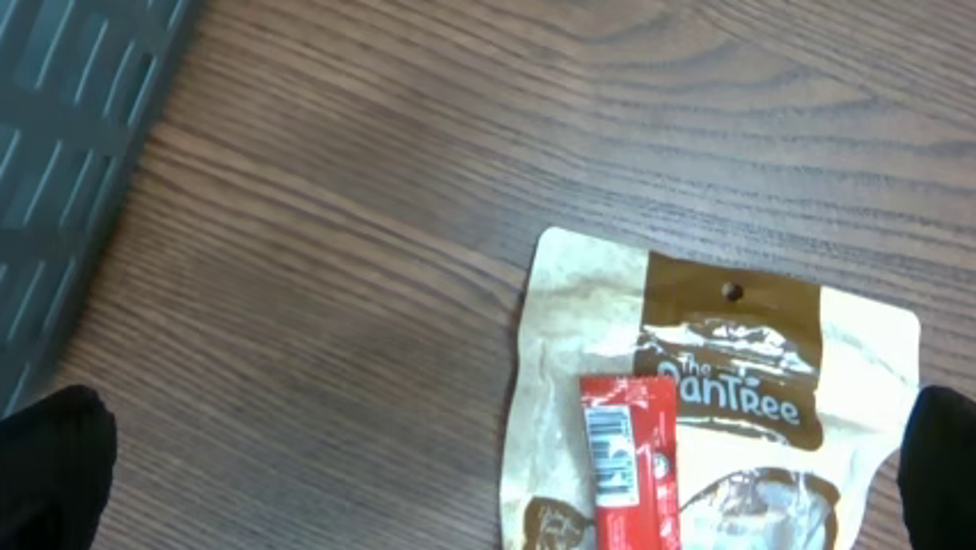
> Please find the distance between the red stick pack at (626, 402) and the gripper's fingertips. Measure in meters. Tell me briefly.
Something like 0.18 m.
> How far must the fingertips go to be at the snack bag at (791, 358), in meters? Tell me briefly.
I estimate 0.22 m.
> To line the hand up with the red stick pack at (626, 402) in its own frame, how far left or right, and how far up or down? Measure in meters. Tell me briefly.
It's 0.05 m right and 0.12 m down.
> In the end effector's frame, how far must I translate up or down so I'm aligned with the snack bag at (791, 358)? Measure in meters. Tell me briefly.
Shift 0.11 m down.
